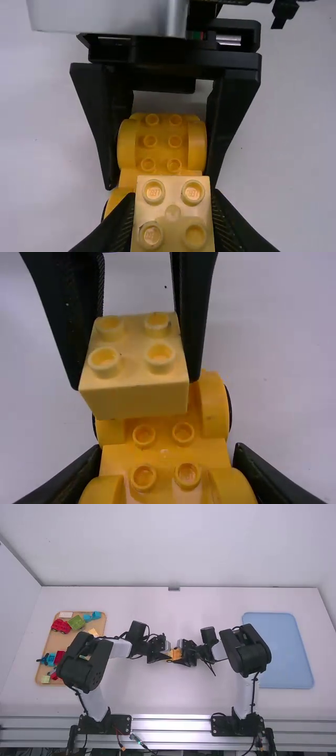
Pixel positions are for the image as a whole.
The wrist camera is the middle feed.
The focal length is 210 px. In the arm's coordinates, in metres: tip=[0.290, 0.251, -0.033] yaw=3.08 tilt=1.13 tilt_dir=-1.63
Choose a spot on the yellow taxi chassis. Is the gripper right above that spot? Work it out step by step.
Yellow taxi chassis: pixel (163, 453)
Where the gripper would land: (170, 455)
Offset right in the image: about -0.003 m
Offset up in the image: about -0.004 m
Image right, in the arm's axes = (cos(yaw), sin(yaw)) = (cos(3.08), sin(3.08)) = (-0.998, 0.062)
Image up, in the arm's axes = (-sin(yaw), cos(yaw)) = (-0.062, -0.998)
Move = offset right * image right + offset up * image up = -0.003 * (-0.998, 0.062) + (-0.004) * (-0.062, -0.998) = (0.003, 0.004) m
Goal = tip + move = (0.290, 0.251) + (0.003, 0.004) = (0.293, 0.255) m
Distance to move = sqrt(0.003^2 + 0.004^2) = 0.005 m
Lined up (within 0.02 m)? 0.005 < 0.02, so yes
